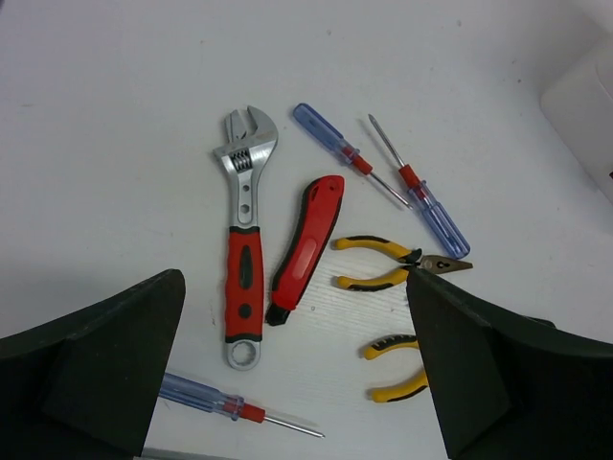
<question>What lateral correction lines the TCP up with the red-and-black utility knife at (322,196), in centimetres?</question>
<answer>Something like 1.9 centimeters to the right.</answer>
<question>The blue-handled screwdriver at (435,215) closer than 60 centimeters to the fingertips? True or false?</question>
<answer>true</answer>
<question>Is the red-handled wrench at (243,157) on the gripper's right or left side?</question>
<answer>Easy: left.</answer>
<question>Tool tip moves 10 centimeters along its heading. Still short of the red-and-black utility knife afterwards? True or false?</question>
<answer>true</answer>
